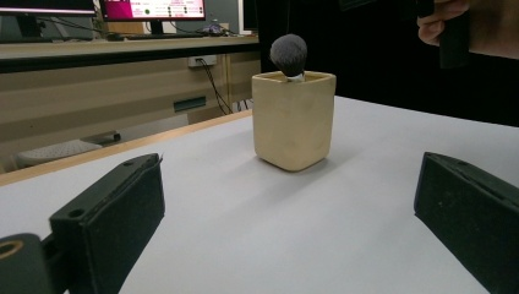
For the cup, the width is 0.096 m.
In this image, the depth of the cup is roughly 0.293 m.
